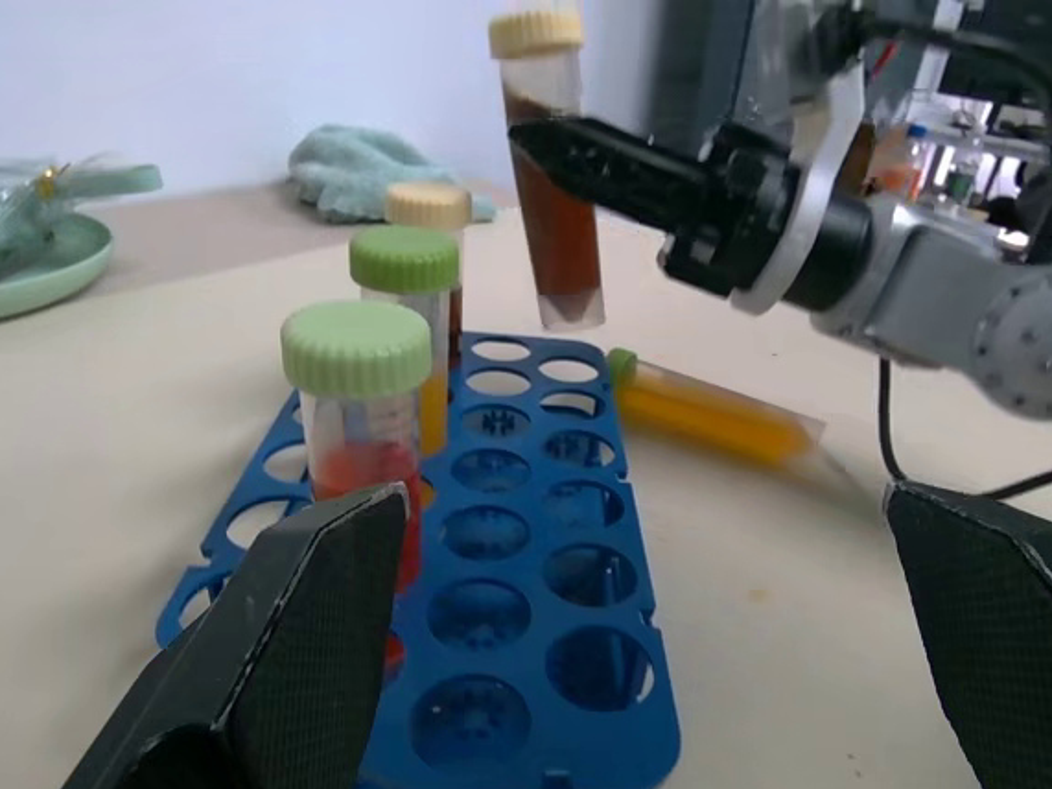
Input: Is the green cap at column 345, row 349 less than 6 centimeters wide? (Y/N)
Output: Y
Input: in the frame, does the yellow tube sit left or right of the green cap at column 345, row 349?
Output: Right
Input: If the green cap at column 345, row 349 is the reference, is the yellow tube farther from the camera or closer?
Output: Farther
